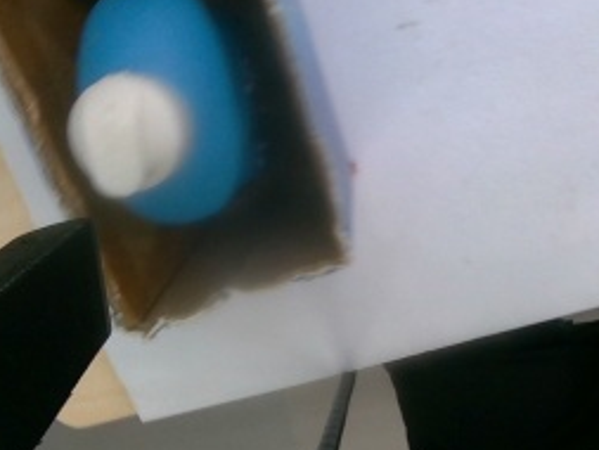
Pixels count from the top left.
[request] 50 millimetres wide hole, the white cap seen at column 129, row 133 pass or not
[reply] Yes.
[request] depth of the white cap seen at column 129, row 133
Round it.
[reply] The depth is 14 centimetres.
